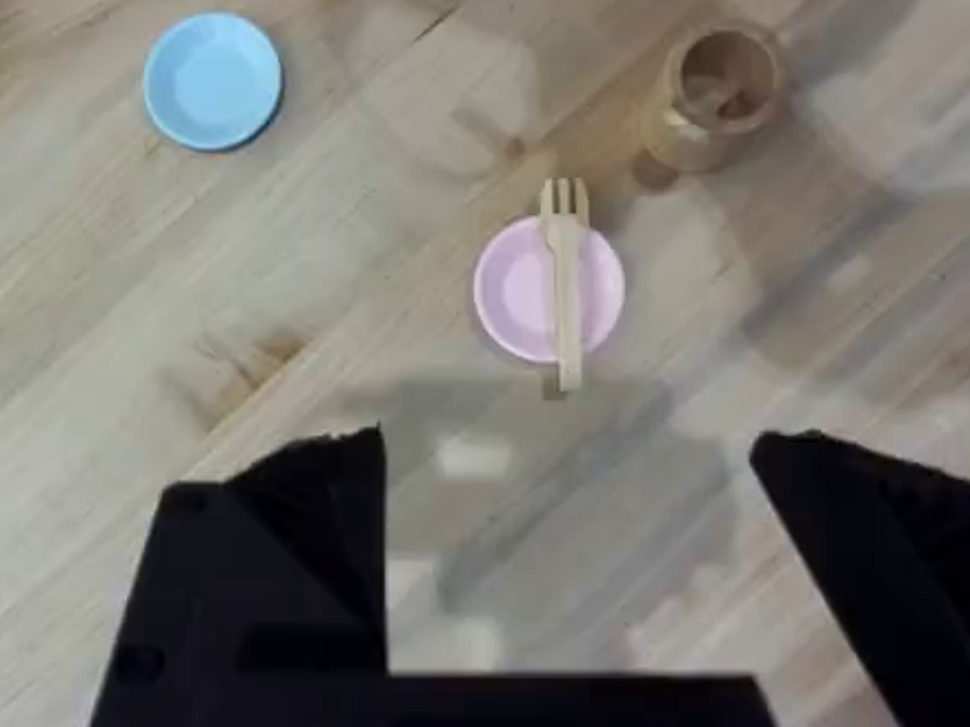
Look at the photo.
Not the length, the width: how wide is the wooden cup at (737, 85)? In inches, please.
Something like 2.2 inches.
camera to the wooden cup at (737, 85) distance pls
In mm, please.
About 421 millimeters from the camera.
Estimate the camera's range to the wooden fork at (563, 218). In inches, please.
Roughly 16.8 inches.
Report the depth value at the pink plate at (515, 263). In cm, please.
Roughly 44.0 centimeters.
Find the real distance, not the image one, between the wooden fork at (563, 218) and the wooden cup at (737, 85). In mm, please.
Somewhere around 112 millimeters.
